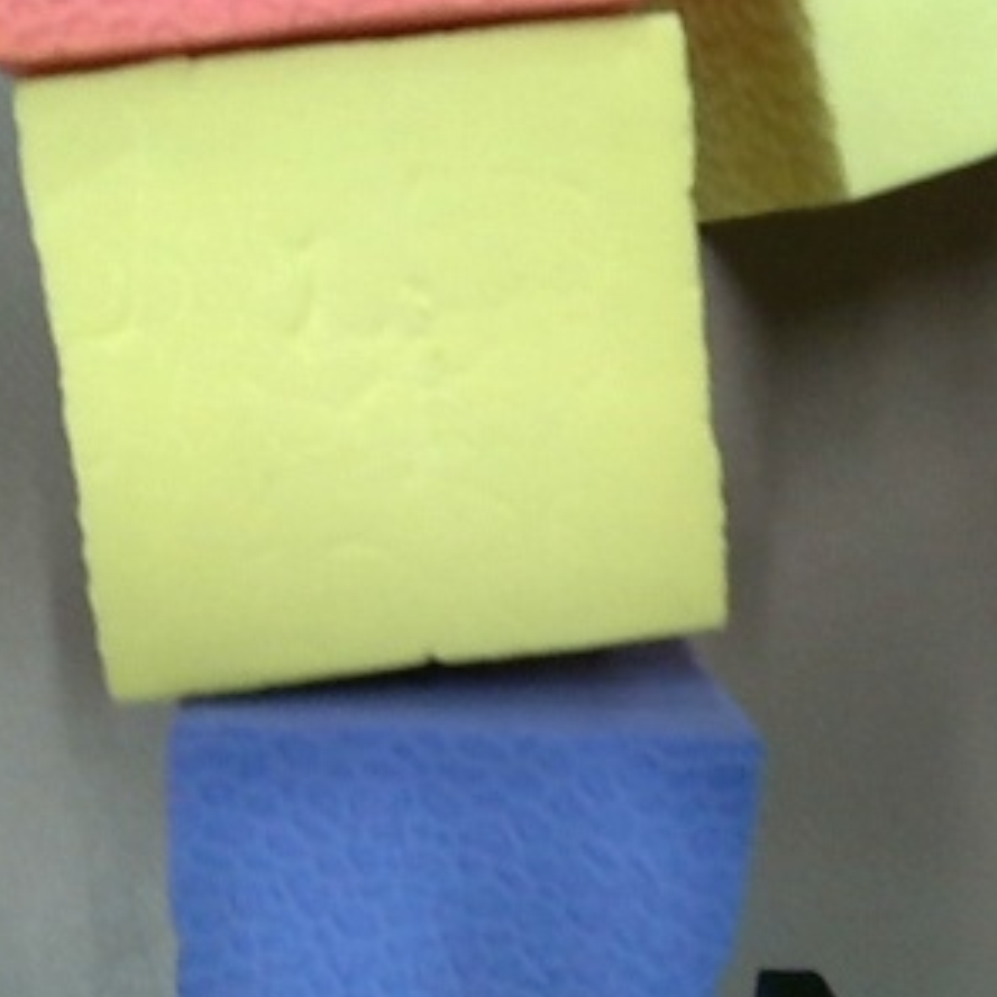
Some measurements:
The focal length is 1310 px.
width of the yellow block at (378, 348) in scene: 6.0 cm
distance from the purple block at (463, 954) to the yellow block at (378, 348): 5.7 cm
